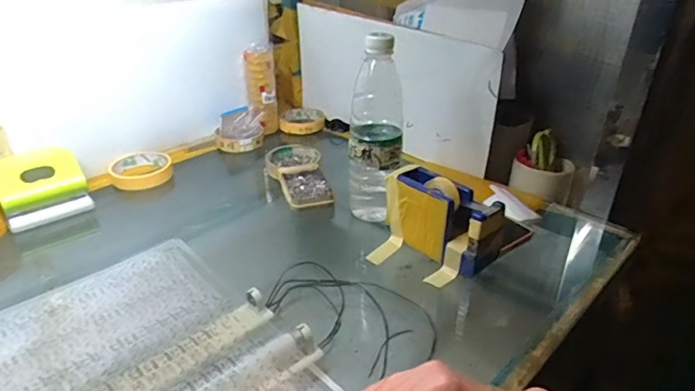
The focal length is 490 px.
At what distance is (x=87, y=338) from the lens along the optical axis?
45.5 centimetres

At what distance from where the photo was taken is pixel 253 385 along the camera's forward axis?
40.8 cm

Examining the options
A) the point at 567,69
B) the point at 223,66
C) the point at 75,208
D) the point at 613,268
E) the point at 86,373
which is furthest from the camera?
the point at 223,66

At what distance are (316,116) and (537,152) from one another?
43.1 cm

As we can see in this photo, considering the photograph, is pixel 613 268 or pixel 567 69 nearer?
pixel 613 268

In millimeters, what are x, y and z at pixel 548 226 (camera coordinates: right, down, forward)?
(280, 43, 685)

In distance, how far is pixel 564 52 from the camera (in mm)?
699

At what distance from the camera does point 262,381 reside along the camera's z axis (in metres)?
0.411

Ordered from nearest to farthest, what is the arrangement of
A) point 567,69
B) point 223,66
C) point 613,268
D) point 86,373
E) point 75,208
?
point 86,373, point 613,268, point 75,208, point 567,69, point 223,66

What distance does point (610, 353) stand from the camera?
0.615 meters

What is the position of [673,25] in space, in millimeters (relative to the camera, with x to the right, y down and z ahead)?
(355, -185, 534)

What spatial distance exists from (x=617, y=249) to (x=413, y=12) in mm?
505

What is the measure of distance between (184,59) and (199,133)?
0.154 meters

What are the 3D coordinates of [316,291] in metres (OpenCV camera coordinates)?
(-0.046, 0.145, 0.742)

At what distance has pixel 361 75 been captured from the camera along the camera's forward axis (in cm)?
58.1

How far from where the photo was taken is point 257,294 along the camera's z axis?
0.676m

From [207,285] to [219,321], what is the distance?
0.200ft

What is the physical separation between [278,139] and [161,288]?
1.517ft

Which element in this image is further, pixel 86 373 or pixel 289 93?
pixel 289 93

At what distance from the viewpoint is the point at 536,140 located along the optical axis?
2.334 ft

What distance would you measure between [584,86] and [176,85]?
0.760 metres

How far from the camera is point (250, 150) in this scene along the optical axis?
0.853 m

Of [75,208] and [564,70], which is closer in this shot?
[75,208]
